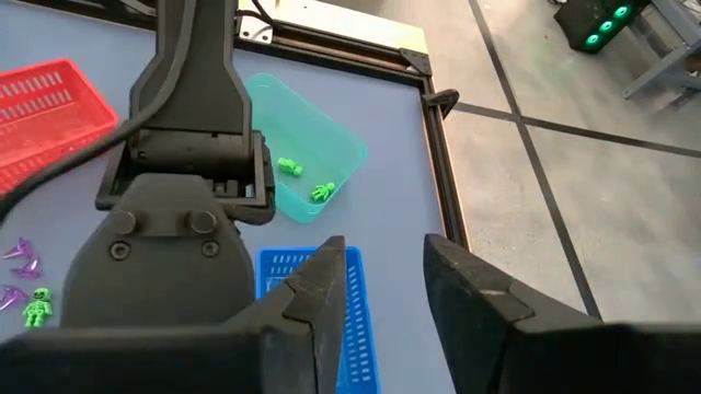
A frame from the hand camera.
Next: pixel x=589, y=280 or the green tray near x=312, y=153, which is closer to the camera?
Out of pixel x=589, y=280 and the green tray near x=312, y=153, closest to the camera is the green tray near x=312, y=153.
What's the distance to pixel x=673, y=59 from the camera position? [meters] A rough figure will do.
The depth of pixel x=673, y=59 is 2.65 meters.
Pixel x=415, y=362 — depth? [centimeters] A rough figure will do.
Seen from the camera, pixel x=415, y=362 lies at a depth of 41 centimeters.
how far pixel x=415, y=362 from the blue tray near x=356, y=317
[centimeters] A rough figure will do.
The segment joining pixel x=415, y=362 and the blue tray near x=356, y=317 has a length of 10 centimeters.
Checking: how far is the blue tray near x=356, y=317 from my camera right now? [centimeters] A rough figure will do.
From the lens, the blue tray near x=356, y=317 is about 38 centimeters away.
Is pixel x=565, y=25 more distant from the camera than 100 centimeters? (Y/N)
Y
